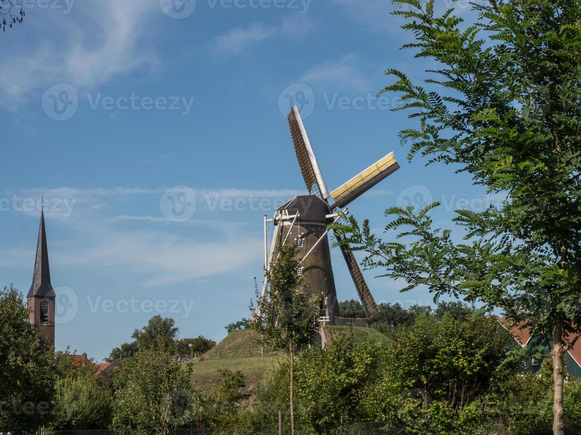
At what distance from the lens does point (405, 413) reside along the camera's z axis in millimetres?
16234

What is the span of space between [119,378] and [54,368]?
601 cm

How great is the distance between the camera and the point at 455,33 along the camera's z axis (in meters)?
5.73

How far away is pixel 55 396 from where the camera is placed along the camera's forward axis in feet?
86.5

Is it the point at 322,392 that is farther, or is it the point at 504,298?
the point at 322,392

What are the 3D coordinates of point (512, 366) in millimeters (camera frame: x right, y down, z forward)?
(6077, 4090, 16469)

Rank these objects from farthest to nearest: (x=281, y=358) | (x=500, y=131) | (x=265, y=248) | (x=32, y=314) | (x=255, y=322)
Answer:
(x=32, y=314) > (x=265, y=248) > (x=281, y=358) > (x=255, y=322) > (x=500, y=131)

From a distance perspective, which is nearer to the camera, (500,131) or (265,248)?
(500,131)

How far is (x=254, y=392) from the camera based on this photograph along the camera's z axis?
32906mm

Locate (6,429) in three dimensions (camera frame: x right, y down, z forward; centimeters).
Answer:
(-982, 733, 2086)

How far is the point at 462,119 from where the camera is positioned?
634 centimetres

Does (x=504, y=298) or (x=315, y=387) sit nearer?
(x=504, y=298)

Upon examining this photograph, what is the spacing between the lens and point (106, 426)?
31.0m

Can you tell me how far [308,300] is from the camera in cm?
1750

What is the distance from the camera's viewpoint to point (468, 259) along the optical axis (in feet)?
19.5

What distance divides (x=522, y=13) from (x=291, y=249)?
12.0 m

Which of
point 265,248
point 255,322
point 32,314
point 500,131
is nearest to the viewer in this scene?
point 500,131

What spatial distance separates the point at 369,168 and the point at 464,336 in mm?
28000

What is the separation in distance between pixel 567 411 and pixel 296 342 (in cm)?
987

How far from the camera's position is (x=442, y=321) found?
18.6 m

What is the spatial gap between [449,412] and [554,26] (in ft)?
40.2

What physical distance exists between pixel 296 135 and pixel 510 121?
41.4 m

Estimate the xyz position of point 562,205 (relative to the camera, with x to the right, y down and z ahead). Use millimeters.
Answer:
(2454, -106, 5434)
